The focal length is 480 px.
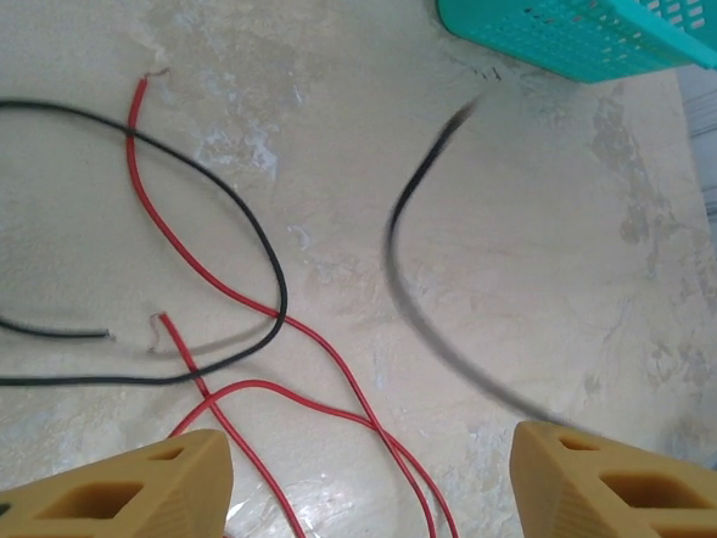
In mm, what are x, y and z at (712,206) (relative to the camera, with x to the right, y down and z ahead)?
(470, -83, 619)

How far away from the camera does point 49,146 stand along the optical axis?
186mm

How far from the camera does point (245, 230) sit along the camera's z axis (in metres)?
0.227

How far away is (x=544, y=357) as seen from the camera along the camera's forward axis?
1.128ft

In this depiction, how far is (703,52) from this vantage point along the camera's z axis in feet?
1.066

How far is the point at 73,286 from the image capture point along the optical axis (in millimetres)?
183

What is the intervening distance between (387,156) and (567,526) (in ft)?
0.792

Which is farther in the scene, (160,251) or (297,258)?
(297,258)

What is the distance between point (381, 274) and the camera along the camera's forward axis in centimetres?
27.0

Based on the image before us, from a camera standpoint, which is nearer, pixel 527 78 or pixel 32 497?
pixel 32 497

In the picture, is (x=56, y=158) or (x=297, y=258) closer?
(x=56, y=158)

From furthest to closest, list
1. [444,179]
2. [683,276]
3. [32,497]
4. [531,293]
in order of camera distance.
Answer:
1. [683,276]
2. [531,293]
3. [444,179]
4. [32,497]

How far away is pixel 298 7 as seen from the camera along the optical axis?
10.40 inches

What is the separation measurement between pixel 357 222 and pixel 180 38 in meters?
0.125

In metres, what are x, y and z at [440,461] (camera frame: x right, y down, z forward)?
(0.047, 0.112, 0.274)

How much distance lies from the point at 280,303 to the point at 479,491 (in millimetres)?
173

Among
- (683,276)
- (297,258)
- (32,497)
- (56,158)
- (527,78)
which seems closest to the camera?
(32,497)

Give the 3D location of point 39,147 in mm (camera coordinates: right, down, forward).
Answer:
(-124, -47, 184)

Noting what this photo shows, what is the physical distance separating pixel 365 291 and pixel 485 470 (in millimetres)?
139

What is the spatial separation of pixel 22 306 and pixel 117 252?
38 mm

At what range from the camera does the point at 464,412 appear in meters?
0.290

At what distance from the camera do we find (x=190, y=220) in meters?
0.213

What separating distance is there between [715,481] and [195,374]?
0.598 feet
